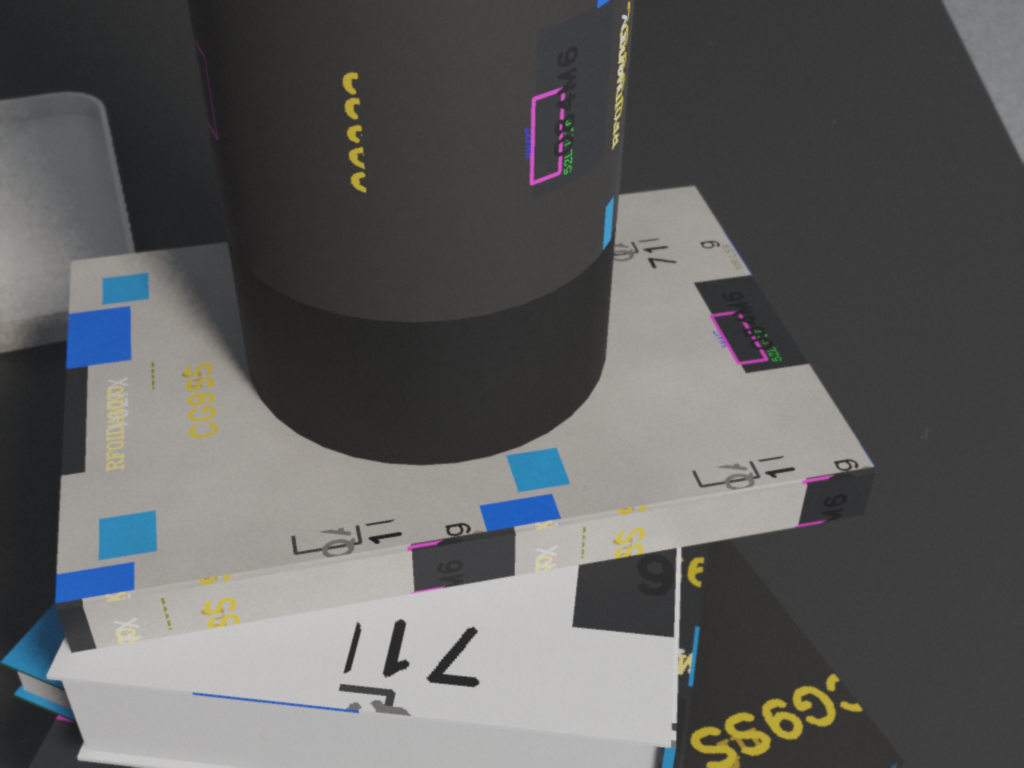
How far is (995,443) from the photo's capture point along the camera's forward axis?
43.9 cm

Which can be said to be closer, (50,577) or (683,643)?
(683,643)

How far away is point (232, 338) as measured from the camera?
31.2 centimetres

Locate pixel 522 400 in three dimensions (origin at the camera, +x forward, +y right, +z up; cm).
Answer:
(27.5, 0.2, -0.4)

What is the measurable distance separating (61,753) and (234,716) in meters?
0.058

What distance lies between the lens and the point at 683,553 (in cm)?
33.7

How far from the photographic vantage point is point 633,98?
24.57 inches

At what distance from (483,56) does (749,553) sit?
22.7 cm

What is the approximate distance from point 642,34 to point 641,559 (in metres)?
0.461

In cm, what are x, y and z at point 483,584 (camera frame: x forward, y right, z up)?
(27.2, -0.6, -4.3)

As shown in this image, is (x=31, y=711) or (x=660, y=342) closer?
(x=660, y=342)

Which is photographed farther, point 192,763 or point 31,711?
point 31,711

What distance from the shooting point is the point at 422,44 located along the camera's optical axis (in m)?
0.214

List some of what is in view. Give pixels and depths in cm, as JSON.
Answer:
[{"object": "book", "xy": [341, 529], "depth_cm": 26.4}]

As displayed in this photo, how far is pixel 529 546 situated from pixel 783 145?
1.228 ft

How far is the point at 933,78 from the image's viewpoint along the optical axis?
0.643 m

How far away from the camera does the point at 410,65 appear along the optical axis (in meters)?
0.216

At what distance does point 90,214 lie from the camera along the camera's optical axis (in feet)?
1.758
